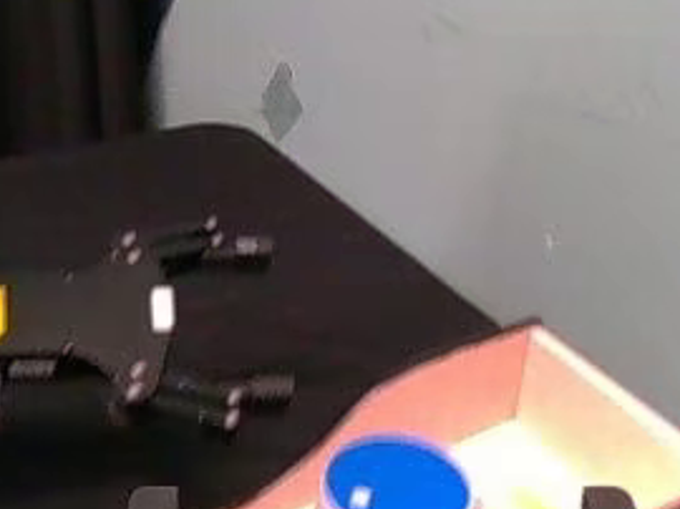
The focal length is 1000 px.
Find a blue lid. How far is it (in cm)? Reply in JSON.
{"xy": [399, 482], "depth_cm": 35.0}
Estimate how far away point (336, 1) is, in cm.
78.2
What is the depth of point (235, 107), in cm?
96.8
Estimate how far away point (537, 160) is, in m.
0.629
